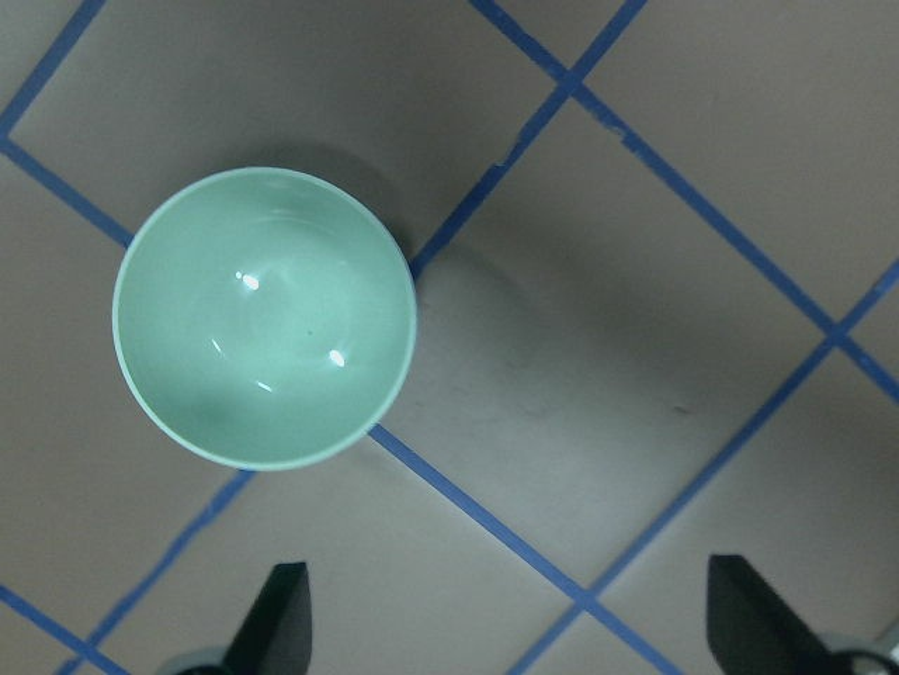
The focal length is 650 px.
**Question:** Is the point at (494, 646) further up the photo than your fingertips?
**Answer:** No.

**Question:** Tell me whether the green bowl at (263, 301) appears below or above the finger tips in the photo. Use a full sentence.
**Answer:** The green bowl at (263, 301) appears above the finger tips in the photo.

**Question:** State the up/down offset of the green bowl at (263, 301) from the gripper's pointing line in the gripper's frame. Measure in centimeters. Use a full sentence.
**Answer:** In end-effector coordinates, the vertical delta from the gripper's pointing axis to the green bowl is 5.4cm up.

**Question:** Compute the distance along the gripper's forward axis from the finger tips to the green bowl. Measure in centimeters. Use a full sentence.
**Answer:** Only counting the approach direction, the green bowl is forward of the fingertip plane by 24.0cm.

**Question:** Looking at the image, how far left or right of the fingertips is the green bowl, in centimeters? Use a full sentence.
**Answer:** Relative to the jaws, the side-to-side position of the green bowl is 12.9cm left.

